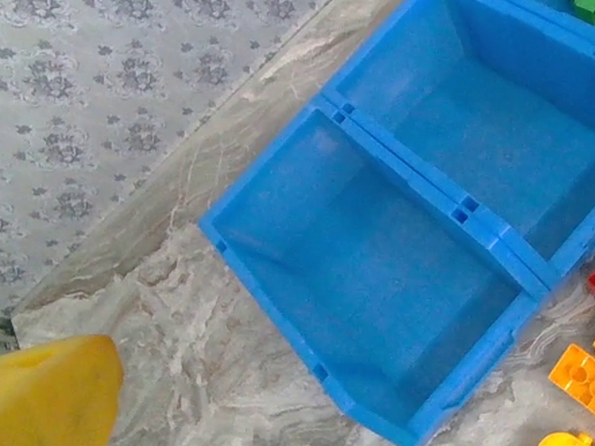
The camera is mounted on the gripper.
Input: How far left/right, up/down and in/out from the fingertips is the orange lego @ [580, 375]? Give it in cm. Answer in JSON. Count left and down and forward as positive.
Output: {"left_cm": -14.7, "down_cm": 23.2, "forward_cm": 21.1}
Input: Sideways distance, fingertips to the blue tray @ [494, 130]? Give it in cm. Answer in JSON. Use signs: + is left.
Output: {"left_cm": -10.8}
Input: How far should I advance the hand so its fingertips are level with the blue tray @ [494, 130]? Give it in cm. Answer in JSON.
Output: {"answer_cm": 39.7}
